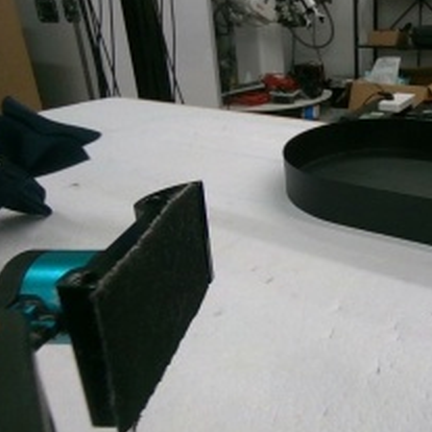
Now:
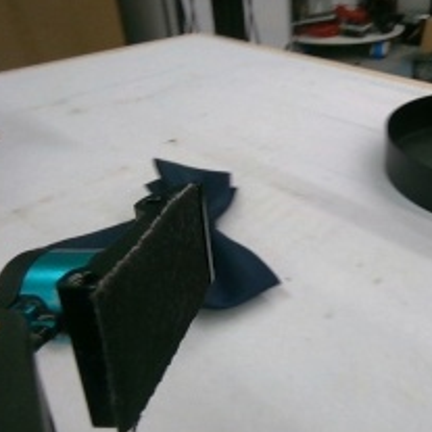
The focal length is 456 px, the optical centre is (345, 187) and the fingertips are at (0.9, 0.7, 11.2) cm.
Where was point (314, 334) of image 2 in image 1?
[202, 330]
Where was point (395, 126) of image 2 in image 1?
[294, 151]
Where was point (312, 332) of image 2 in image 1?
[200, 329]
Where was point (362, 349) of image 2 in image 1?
[248, 337]
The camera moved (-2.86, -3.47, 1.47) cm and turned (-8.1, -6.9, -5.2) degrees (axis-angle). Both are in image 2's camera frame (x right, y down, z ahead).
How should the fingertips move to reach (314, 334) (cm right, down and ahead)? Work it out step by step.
In image 1: (202, 330)
Lens distortion: small
Corrected for the turn = (202, 330) rotated by (8.1, 6.9, 5.2) degrees = (255, 248)
Parallax in y = 248 - 334 = -86 px
Pixels from centre = 248 - 187 = 61 px
Depth = (focal length * move down - pixels from centre * move ahead) / parallax = (456 * (-3.47) - 61 * 1.47) / (-86) = (-1582.32 - 89.67) / (-86) = -1671.99 / (-86) = 19.4 cm
Right of the camera = (x - centre x) * depth / focal length = (314 - 345) * 19.4 / 456 = -1.3 cm
Down from the camera = (y - centre y) * depth / focal length = (334 - 187) * 19.4 / 456 = 6.3 cm
From the fingertips = (right, down, depth) - fingertips = (-1.3, 6.3, 19.4) - (0.9, 0.7, 11.2) = (-2.2, 5.6, 8.2) cm
Would the fingertips close on that exact spot? no
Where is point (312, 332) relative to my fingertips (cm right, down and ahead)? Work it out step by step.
In image 1: (200, 329)
Lens distortion: small
Corrected for the turn = (200, 329) rotated by (8.1, 6.9, 5.2) degrees = (253, 247)
Parallax in y = 247 - 332 = -85 px
Pixels from centre = 247 - 187 = 60 px
Depth = (focal length * move down - pixels from centre * move ahead) / parallax = (456 * (-3.47) - 60 * 1.47) / (-85) = (-1582.32 - 88.2) / (-85) = -1670.52 / (-85) = 19.7 cm
Right of the camera = (x - centre x) * depth / focal length = (312 - 345) * 19.7 / 456 = -1.4 cm
Down from the camera = (y - centre y) * depth / focal length = (332 - 187) * 19.7 / 456 = 6.3 cm
From the fingertips = (right, down, depth) - fingertips = (-1.4, 6.3, 19.7) - (0.9, 0.7, 11.2) = (-2.3, 5.6, 8.5) cm
Would the fingertips close on that exact spot? no
